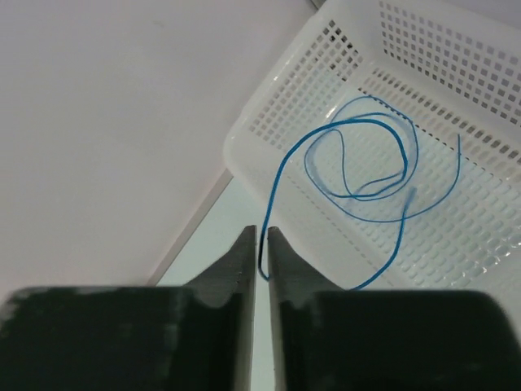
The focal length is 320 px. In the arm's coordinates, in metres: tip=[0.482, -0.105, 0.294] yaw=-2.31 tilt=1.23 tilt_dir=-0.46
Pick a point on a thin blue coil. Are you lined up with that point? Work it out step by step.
Thin blue coil: at (400, 179)
Where the gripper would land if it went straight down: (411, 257)
Error right in the picture ≈ -0.001 m
Error up in the picture ≈ 0.091 m
Picture right, in the arm's axes = (cos(yaw), sin(yaw)) = (cos(-2.31), sin(-2.31)) = (-0.674, -0.739)
Picture up, in the arm's axes = (-sin(yaw), cos(yaw)) = (0.739, -0.674)
Move = error right * picture right + error up * picture up = -0.001 * (-0.674, -0.739) + 0.091 * (0.739, -0.674) = (0.068, -0.061) m
Goal = tip + move = (0.482, -0.105) + (0.068, -0.061) = (0.550, -0.166) m
Distance to move = sqrt(0.068^2 + (-0.061)^2) = 0.091 m
Lined up (within 0.02 m)? 0.091 >= 0.02, so no
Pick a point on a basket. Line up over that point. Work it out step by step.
Basket: at (440, 61)
Where the gripper would land if it went straight down: (411, 257)
Error right in the picture ≈ 0.063 m
Error up in the picture ≈ 0.197 m
Picture right, in the arm's axes = (cos(yaw), sin(yaw)) = (cos(-2.31), sin(-2.31)) = (-0.674, -0.739)
Picture up, in the arm's axes = (-sin(yaw), cos(yaw)) = (0.739, -0.674)
Move = error right * picture right + error up * picture up = 0.063 * (-0.674, -0.739) + 0.197 * (0.739, -0.674) = (0.103, -0.179) m
Goal = tip + move = (0.482, -0.105) + (0.103, -0.179) = (0.585, -0.284) m
Distance to move = sqrt(0.103^2 + (-0.179)^2) = 0.207 m
Lined up to begin with (within 0.02 m)? 0.207 >= 0.02, so no
